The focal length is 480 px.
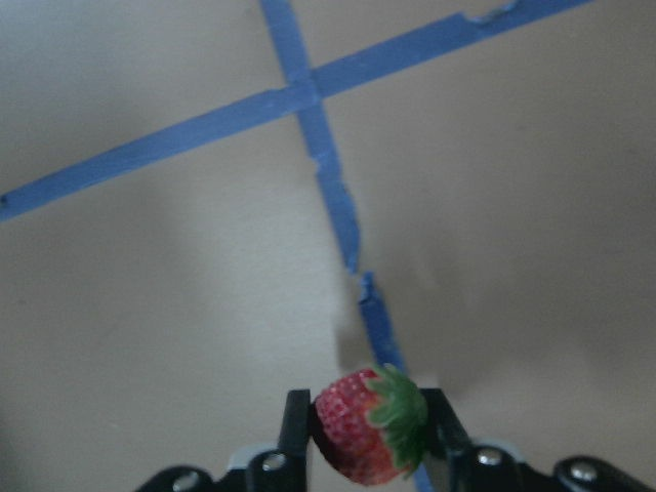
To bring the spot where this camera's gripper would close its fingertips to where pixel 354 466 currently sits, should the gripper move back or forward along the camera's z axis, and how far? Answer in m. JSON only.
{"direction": "back", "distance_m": 0.033}

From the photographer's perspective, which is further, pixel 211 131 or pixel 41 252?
pixel 41 252

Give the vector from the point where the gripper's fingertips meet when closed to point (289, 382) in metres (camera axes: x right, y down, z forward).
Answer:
(-0.027, -0.006, 0.020)

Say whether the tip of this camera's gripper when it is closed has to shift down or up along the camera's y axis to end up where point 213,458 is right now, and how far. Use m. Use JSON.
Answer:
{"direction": "down", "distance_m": 0.030}

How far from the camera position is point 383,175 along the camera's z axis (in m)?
0.16

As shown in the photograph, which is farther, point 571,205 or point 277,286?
point 277,286

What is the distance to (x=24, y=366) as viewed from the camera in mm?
212

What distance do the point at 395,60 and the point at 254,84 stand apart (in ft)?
0.15

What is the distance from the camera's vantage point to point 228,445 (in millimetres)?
194

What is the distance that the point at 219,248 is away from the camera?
176mm

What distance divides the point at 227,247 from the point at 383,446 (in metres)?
0.09

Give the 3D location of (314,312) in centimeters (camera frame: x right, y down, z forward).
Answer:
(-0.5, 2.3, 17.2)

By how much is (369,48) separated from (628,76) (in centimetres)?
7.5

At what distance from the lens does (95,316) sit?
197 millimetres

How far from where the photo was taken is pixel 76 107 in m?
0.18

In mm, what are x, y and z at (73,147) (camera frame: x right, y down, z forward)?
(-98, -39, 182)

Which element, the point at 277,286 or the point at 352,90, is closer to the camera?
the point at 352,90

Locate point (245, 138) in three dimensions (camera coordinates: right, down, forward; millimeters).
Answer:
(-29, -38, 164)

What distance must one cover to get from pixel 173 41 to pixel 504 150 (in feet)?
0.38

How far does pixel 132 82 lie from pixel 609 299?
0.18m

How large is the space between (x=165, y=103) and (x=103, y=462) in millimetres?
161

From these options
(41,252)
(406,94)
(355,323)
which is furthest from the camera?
(41,252)

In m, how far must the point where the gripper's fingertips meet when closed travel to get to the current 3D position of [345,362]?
0.02

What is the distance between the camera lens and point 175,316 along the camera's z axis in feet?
0.61

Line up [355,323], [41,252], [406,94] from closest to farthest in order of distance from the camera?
[406,94] < [355,323] < [41,252]

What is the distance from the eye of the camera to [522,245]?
0.15 meters

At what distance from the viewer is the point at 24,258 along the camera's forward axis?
199 mm
